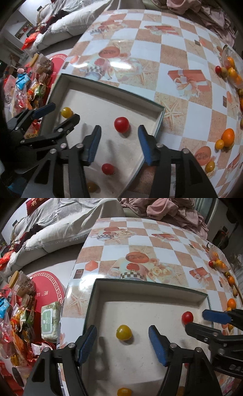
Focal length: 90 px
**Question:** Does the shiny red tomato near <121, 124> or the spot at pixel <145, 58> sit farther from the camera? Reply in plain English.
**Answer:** The spot at pixel <145, 58>, it's more distant.

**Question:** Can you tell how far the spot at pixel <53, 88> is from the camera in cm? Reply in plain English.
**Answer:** Roughly 16.2 cm.

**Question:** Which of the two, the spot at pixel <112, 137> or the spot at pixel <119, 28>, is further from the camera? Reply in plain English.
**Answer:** The more distant is the spot at pixel <119, 28>.

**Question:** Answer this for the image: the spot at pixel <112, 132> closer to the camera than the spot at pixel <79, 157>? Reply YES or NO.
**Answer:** NO.

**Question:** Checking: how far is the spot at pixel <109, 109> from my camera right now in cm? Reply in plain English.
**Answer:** Maybe 15.9 cm.

